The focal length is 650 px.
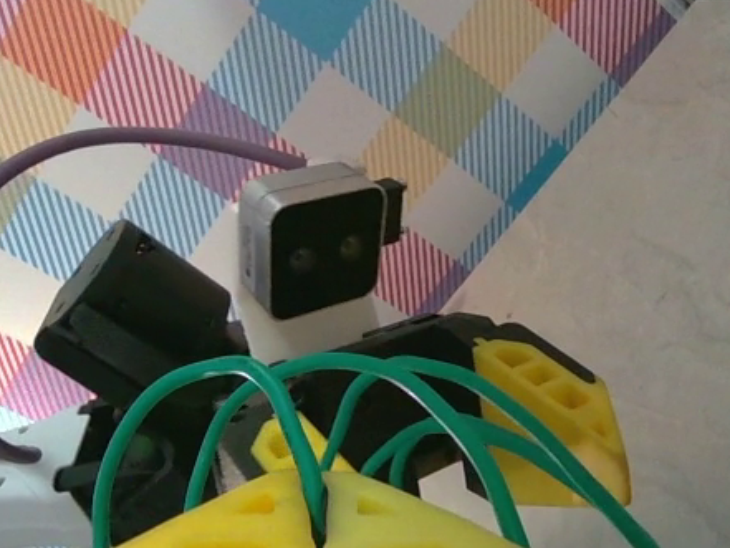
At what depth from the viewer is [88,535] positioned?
31.9cm

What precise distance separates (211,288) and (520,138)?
53.9 cm

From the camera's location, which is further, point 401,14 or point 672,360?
point 401,14

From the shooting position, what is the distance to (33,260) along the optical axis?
25.86 inches

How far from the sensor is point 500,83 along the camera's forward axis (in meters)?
0.707

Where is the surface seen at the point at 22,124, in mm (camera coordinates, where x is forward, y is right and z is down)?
(602, -334, -145)

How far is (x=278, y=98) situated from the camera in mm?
655

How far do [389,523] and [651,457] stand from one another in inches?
16.61

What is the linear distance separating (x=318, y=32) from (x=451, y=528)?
628 millimetres

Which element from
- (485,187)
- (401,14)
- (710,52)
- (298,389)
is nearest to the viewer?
(298,389)

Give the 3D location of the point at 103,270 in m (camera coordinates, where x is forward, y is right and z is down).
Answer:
(0.246, -0.102, -0.001)

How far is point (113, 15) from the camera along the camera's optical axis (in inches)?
23.09

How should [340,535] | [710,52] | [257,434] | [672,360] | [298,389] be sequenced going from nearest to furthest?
[340,535]
[257,434]
[298,389]
[672,360]
[710,52]

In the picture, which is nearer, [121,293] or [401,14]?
[121,293]

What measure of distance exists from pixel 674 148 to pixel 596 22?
20.8 cm

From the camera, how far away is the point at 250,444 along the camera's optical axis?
0.179 m

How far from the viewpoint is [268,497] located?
8.1cm

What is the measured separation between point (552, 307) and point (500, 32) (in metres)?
0.296

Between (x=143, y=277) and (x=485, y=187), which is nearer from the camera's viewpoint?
(x=143, y=277)

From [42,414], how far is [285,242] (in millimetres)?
664

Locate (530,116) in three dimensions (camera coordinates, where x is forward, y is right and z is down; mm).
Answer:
(730, 181, -173)

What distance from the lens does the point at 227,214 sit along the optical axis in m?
0.688

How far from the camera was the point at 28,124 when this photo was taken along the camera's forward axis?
1.981 feet
